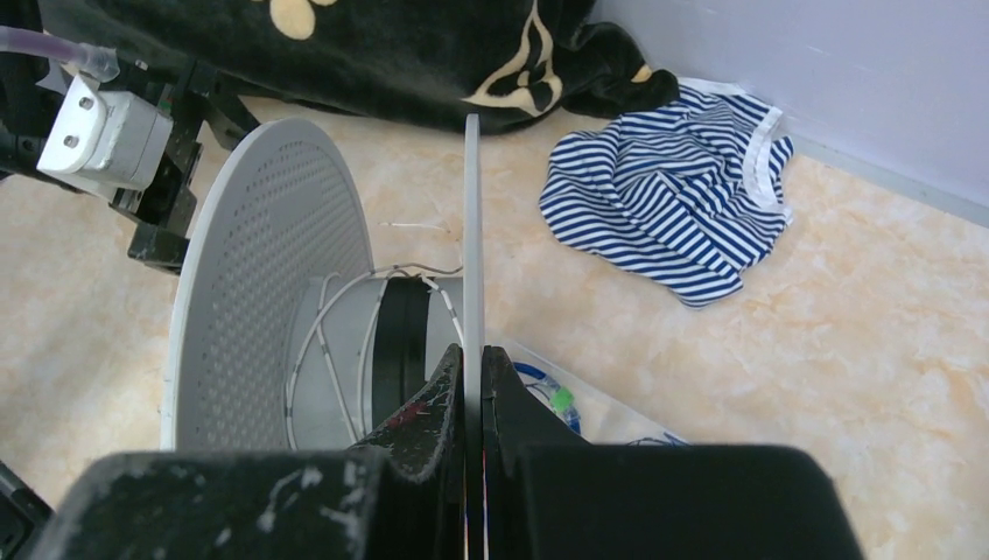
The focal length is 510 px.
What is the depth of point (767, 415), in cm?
45.1
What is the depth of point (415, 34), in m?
0.44
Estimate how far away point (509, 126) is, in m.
0.55
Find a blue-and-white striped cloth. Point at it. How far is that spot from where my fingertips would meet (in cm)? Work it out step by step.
Where the fingertips would meet: at (481, 353), depth ≈ 14.9 cm
Blue-and-white striped cloth: at (660, 198), depth ≈ 47.3 cm
Ahead = object depth - fingertip depth = 47.3 - 14.9 = 32.4 cm
Right of the fingertips ≈ 16.0 cm
Down from the fingertips ≈ -10.0 cm
Straight-line distance = √(ahead² + right² + down²) = √(32.4² + 16.0² + (-10.0)²) = 37.5 cm
